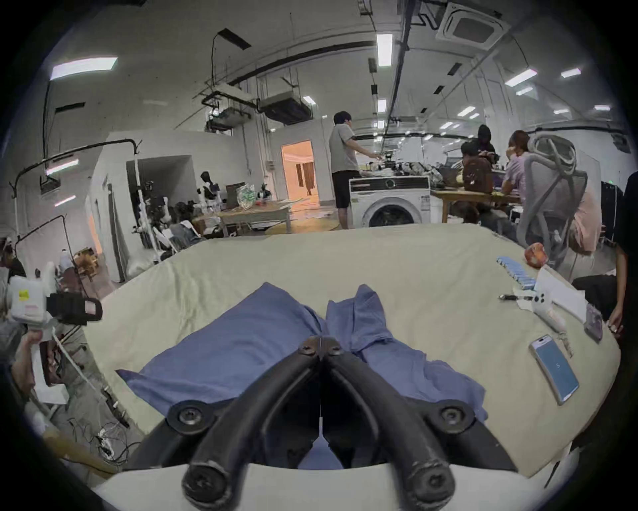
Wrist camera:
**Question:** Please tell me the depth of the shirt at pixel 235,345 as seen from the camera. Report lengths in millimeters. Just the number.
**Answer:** 324

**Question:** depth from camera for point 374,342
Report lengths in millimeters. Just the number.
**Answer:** 278

